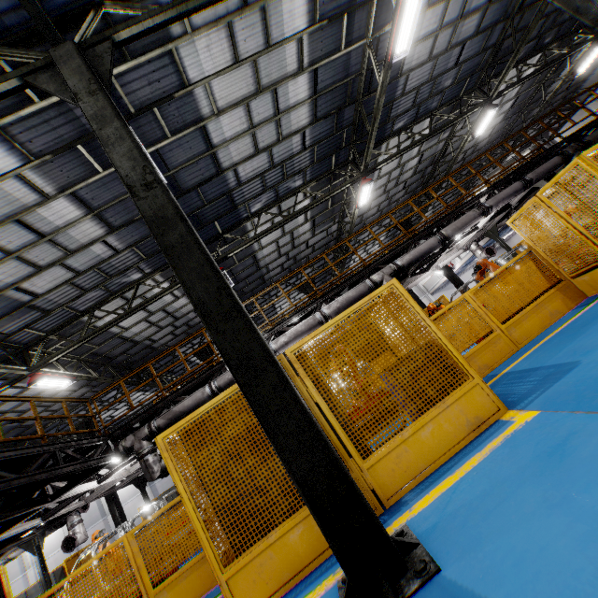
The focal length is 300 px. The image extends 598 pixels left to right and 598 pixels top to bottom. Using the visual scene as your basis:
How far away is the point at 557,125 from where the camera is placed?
2556cm

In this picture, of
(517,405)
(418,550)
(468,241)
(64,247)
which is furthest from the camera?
(468,241)

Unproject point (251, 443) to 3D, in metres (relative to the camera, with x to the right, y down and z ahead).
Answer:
(-0.61, 1.86, 3.86)

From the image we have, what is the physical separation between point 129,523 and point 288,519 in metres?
8.95

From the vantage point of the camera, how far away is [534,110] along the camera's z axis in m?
22.0

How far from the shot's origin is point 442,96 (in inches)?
540

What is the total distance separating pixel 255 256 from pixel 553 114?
28.4 metres

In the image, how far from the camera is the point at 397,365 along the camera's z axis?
13.5ft

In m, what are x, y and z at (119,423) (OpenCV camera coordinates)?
(-14.76, 10.23, 24.53)

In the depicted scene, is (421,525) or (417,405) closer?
(421,525)

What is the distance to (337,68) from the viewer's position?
936cm

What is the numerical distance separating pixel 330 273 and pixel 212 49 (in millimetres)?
19048

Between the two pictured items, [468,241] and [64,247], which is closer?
[64,247]

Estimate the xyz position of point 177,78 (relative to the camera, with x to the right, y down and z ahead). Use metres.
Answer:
(-2.86, -5.20, 7.06)

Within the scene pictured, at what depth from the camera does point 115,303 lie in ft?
40.4

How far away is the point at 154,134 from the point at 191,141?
1.03m

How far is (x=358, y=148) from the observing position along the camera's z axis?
43.6 feet

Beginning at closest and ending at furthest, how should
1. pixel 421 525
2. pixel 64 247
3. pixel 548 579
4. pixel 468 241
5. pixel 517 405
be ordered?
pixel 548 579 → pixel 421 525 → pixel 517 405 → pixel 64 247 → pixel 468 241

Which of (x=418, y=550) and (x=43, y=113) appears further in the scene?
(x=43, y=113)

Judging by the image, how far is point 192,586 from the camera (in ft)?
16.4

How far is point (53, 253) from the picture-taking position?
888 cm

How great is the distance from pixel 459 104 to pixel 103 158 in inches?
647

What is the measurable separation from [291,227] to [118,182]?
8558 mm
